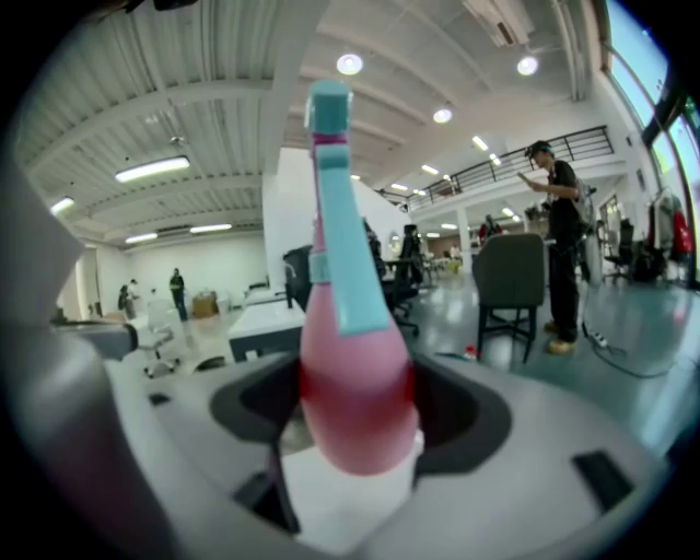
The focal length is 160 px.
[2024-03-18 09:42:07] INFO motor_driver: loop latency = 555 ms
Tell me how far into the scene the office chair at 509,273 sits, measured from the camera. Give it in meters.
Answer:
Estimated at 0.67 m.
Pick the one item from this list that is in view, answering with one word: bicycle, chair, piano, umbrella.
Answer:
Chair
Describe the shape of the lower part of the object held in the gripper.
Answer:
Rounded, like a teardrop
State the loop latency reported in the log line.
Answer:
555 ms
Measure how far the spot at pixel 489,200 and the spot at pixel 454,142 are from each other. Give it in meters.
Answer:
~2.33 m
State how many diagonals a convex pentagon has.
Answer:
A convex pentagon has five diagonals.
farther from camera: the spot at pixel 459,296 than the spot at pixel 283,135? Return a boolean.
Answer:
True
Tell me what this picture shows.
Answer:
A gripper holds a pink and light blue spray bottle in a bright, high-ceilinged workspace with chairs, tables and a few people in the background.
